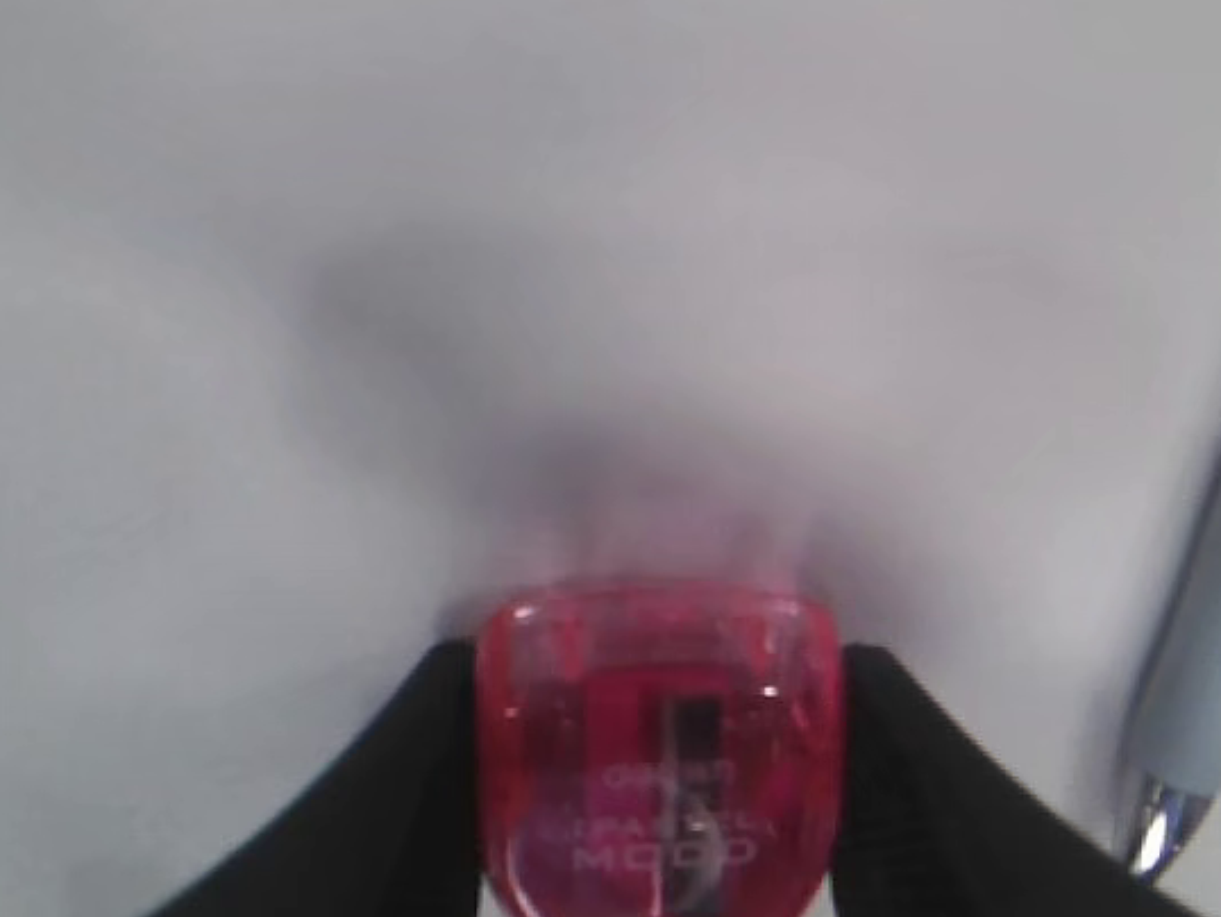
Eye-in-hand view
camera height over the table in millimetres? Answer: 108 millimetres
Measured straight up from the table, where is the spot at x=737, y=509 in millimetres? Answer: 0 millimetres
